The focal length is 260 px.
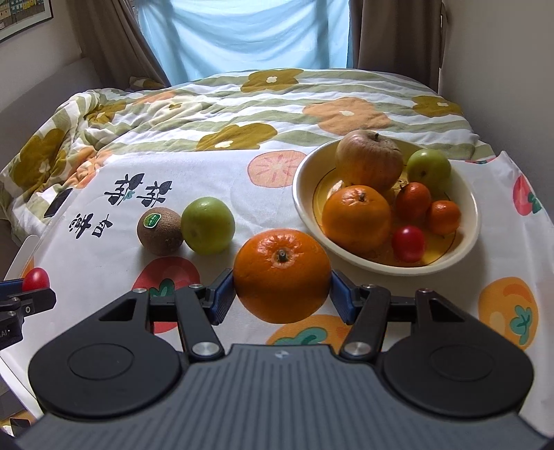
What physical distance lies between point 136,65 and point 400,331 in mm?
1935

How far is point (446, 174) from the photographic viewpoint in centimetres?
23.2

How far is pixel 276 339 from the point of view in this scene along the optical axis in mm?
186

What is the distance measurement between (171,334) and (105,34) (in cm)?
190.2

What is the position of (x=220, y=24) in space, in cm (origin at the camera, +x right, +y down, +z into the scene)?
(-36.1, -114.2, 122.1)

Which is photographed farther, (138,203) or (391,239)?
(138,203)

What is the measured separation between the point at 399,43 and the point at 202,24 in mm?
1162

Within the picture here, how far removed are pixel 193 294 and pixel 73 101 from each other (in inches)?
47.68

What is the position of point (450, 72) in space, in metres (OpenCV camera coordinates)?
(0.879, -0.729, 0.964)

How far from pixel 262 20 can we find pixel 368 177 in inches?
57.96

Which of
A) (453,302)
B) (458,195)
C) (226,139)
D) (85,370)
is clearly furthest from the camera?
(226,139)

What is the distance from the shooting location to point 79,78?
1.06m

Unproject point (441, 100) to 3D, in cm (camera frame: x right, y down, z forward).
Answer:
(67.2, -47.0, 84.2)

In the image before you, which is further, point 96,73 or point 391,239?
point 96,73

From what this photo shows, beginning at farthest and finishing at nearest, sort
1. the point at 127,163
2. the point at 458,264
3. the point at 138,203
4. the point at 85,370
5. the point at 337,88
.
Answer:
1. the point at 337,88
2. the point at 127,163
3. the point at 138,203
4. the point at 458,264
5. the point at 85,370

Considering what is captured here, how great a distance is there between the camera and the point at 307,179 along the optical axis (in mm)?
277

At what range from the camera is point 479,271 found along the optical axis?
0.645ft

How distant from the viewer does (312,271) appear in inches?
4.73

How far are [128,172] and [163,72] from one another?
58.08 inches

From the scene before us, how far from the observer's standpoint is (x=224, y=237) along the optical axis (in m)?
0.23

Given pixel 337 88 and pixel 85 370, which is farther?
pixel 337 88

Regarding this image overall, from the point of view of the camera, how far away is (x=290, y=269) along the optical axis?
0.12 metres

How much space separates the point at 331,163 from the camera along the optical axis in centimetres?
30.4
